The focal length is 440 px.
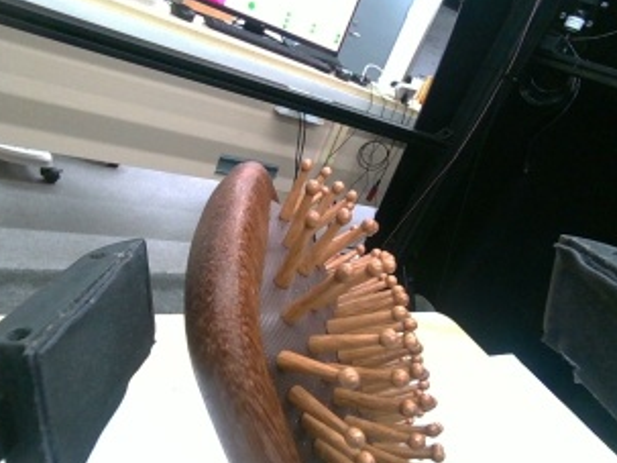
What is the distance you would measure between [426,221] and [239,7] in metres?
0.937

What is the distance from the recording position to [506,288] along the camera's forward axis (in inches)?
53.68

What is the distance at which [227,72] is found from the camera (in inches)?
36.40

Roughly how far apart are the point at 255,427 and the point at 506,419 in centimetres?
41.5

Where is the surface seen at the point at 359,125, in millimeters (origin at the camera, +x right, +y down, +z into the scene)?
(132, -276, 1153)

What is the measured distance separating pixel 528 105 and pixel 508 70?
13.7 cm

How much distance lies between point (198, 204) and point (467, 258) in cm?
113.6

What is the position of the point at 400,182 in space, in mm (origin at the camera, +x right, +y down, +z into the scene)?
(287, -153, 1392)

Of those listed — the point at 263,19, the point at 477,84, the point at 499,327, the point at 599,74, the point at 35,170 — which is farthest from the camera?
the point at 35,170

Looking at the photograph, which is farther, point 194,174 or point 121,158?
point 194,174

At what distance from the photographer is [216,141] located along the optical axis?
4.427ft

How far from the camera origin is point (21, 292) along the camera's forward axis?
1146 millimetres

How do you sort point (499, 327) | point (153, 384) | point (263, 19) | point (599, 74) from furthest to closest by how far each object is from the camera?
point (263, 19), point (499, 327), point (599, 74), point (153, 384)

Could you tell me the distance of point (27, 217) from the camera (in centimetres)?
142.0

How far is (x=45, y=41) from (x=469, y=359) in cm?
111.8

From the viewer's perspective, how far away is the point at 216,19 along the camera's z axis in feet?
4.612

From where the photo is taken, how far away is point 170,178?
2.069 metres

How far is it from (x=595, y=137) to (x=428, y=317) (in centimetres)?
94.0

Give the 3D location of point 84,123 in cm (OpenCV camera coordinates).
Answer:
(-59.7, -28.8, 116.6)

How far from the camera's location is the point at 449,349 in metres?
0.480

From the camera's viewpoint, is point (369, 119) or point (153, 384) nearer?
point (153, 384)

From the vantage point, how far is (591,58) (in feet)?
3.817

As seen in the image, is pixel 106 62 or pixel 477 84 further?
pixel 477 84
